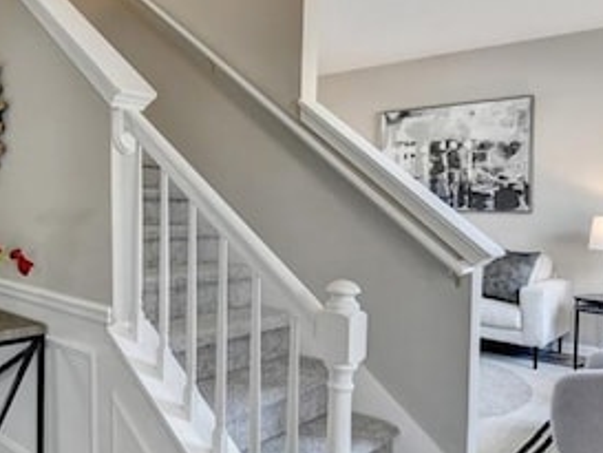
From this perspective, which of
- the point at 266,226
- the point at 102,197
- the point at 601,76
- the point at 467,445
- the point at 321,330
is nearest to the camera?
the point at 321,330

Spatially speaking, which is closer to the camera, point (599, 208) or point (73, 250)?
point (73, 250)

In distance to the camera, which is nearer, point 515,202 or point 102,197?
point 102,197

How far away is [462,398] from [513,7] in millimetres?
3488

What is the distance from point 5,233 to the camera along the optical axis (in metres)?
2.36

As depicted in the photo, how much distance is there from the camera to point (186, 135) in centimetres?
312

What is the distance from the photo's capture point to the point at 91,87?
6.44 feet

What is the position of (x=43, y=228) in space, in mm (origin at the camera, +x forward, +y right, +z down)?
(2180, -994, 8)

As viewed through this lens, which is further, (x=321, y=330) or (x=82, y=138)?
(x=82, y=138)

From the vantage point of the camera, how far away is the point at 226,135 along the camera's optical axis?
2.97m

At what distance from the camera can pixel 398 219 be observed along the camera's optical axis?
2439 mm

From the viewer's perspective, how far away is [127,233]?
192 centimetres

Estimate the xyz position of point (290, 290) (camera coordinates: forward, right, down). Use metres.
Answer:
(1.53, -0.04, 0.16)

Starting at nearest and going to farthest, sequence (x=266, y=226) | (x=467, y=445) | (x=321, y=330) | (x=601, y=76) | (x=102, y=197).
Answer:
(x=321, y=330), (x=102, y=197), (x=467, y=445), (x=266, y=226), (x=601, y=76)

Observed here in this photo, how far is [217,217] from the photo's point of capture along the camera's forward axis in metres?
1.67

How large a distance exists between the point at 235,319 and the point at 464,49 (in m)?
4.32

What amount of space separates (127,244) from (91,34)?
78 cm

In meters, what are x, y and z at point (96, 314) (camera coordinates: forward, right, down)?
(1.96, -0.70, 0.30)

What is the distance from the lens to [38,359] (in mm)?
2158

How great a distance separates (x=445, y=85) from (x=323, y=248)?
4.01m

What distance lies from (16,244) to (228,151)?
1.12 metres

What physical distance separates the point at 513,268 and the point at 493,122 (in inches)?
53.7

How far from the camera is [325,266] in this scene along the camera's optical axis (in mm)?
2672
